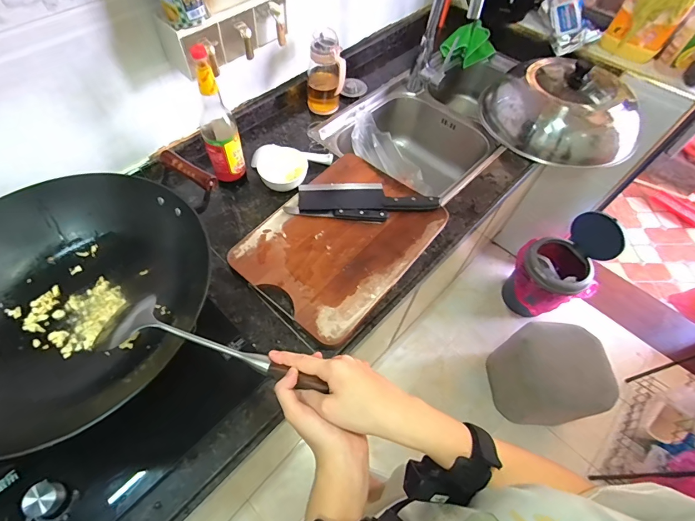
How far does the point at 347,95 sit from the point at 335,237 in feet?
1.66

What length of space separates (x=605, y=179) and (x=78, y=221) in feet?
4.96

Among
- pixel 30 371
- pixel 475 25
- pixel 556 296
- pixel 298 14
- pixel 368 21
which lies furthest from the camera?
pixel 556 296

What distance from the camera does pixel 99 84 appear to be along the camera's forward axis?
61.8cm

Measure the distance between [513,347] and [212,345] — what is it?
3.626 feet

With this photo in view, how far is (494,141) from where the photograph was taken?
101.0 centimetres

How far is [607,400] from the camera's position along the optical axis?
116.7cm

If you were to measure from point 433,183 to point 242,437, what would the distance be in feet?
3.05

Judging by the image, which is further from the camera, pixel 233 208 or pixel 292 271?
pixel 233 208

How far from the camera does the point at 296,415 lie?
1.193ft

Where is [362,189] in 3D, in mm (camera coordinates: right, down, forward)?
(31, -157, 810)

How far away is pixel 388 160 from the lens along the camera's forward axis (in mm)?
1001

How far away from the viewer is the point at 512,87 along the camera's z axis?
1015 mm

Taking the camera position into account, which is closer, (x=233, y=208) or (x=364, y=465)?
(x=364, y=465)

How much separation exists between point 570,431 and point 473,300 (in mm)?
560

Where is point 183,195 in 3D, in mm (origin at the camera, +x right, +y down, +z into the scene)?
(-365, -144, 794)

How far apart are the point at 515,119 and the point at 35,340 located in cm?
113.8

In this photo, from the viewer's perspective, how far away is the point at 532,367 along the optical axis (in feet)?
3.94

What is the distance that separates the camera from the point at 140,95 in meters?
0.70

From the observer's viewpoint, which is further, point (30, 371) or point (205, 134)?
point (205, 134)

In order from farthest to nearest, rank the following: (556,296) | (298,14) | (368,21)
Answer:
(556,296) → (368,21) → (298,14)

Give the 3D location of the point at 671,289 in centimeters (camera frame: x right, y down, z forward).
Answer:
(153.7, 13.4, 185.3)

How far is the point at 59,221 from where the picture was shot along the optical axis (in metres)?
0.59
